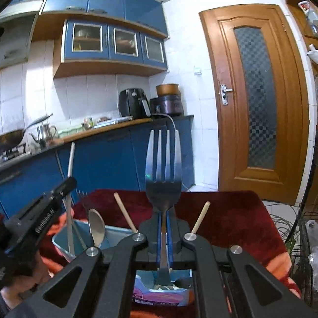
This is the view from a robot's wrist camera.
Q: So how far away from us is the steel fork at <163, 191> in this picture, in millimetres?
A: I'd estimate 105 millimetres.
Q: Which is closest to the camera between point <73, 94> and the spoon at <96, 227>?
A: The spoon at <96, 227> is closer to the camera.
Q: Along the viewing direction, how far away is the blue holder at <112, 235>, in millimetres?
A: The depth is 182 millimetres.
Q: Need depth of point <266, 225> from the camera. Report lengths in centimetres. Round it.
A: I'd estimate 24 centimetres.
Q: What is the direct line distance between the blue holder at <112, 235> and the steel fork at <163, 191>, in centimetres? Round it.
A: Straight line: 13 centimetres.
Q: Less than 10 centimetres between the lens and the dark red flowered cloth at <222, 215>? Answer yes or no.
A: No
